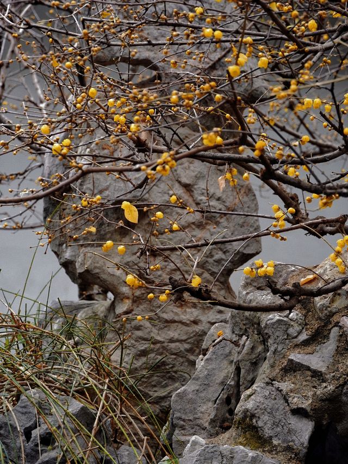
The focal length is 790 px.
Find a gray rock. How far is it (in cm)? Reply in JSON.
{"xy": [201, 395], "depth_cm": 227.6}
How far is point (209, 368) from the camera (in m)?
2.31
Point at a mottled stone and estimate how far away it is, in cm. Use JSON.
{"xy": [271, 420], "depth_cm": 197.6}
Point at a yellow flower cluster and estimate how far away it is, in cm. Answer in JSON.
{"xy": [260, 269], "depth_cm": 197.0}
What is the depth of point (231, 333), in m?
2.33
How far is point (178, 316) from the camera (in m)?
2.84
